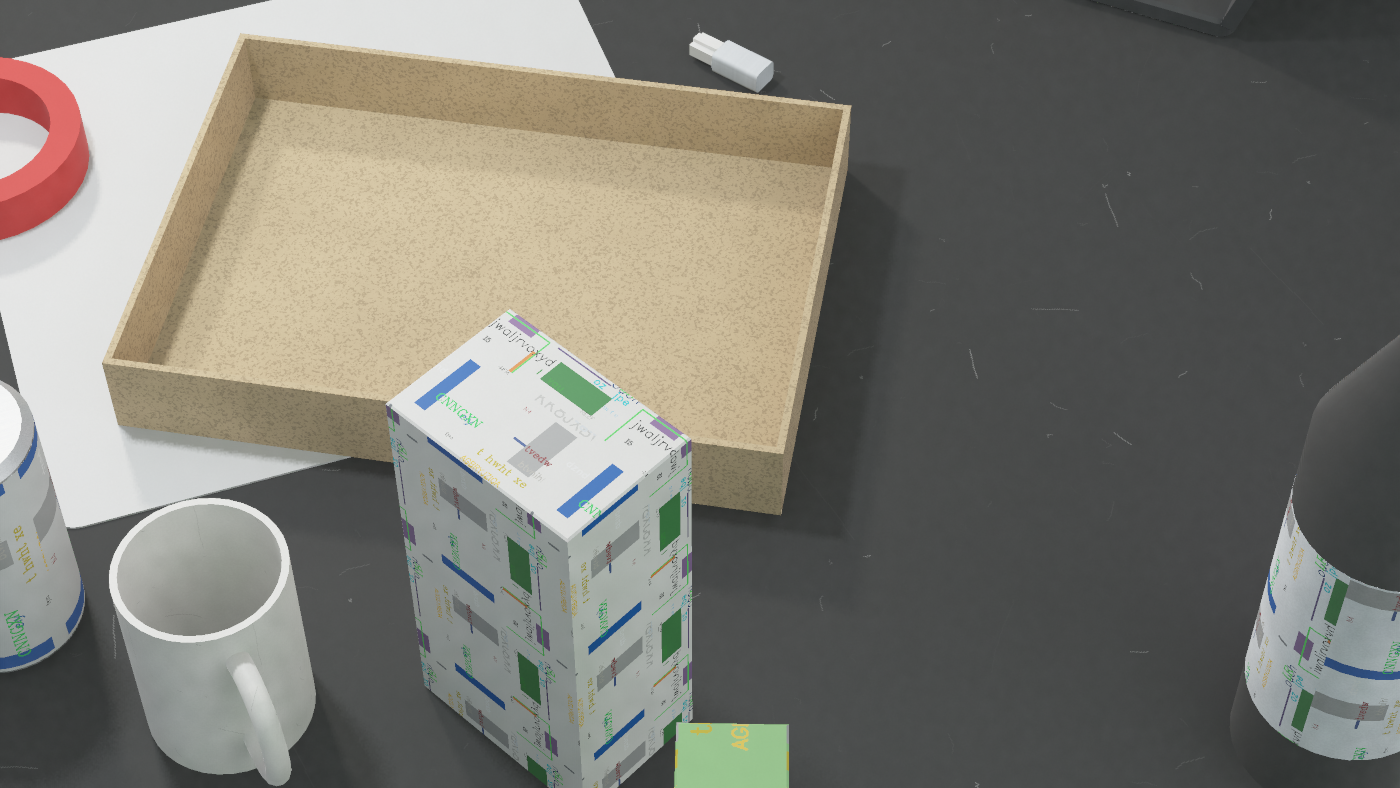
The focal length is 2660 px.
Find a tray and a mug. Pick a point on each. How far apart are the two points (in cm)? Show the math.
Tray: at (469, 219), depth ≈ 127.0 cm
Mug: at (227, 671), depth ≈ 102.3 cm
Offset across the image ≈ 20.3 cm
Depth offset = 127.0 − 102.3 = 24.7 cm
Distance = √(offset across the image² + depth offset²) = √(20.3² + 24.7²) = 32.0 cm
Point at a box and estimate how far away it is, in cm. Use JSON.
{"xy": [547, 554], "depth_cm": 94.1}
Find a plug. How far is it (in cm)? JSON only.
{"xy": [733, 61], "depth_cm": 133.0}
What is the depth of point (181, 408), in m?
1.175
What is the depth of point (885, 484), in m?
1.172
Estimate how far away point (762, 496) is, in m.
1.151
